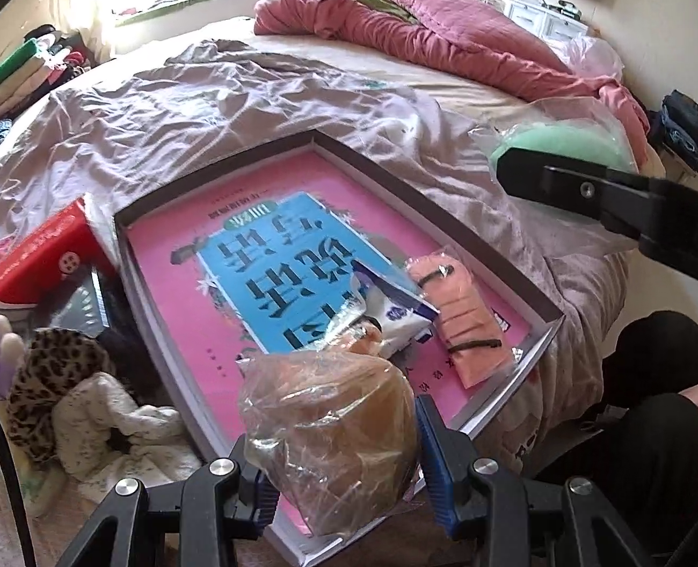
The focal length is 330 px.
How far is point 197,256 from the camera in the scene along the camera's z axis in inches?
9.68

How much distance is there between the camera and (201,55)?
577 mm

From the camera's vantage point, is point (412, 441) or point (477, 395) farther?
point (477, 395)

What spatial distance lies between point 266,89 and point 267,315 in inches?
17.94

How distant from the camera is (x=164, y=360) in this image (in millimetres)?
172

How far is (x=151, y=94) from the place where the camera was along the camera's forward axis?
52.4 centimetres

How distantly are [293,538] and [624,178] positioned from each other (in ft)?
0.644

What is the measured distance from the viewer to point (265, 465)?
7.2cm

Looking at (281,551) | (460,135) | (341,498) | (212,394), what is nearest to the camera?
(341,498)

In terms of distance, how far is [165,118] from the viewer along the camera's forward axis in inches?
16.88

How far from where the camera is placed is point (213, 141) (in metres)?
0.333

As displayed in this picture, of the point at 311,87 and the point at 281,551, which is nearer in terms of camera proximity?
the point at 281,551

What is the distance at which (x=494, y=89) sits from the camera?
0.610 m

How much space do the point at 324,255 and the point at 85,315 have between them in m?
0.175

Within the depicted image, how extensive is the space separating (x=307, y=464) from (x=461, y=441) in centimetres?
4.5

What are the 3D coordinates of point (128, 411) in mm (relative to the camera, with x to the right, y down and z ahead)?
(-106, 57, 122)

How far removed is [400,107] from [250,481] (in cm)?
48.0

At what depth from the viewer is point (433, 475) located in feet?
0.256

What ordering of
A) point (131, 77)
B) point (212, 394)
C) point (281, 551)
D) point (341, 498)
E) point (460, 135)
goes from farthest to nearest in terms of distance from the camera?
point (131, 77)
point (460, 135)
point (212, 394)
point (281, 551)
point (341, 498)

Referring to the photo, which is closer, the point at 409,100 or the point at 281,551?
the point at 281,551

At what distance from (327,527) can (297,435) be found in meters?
0.025

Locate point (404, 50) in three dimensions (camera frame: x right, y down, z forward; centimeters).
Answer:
(13.6, -61.2, 69.3)

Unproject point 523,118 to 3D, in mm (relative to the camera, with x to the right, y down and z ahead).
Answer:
(322, -320, 504)
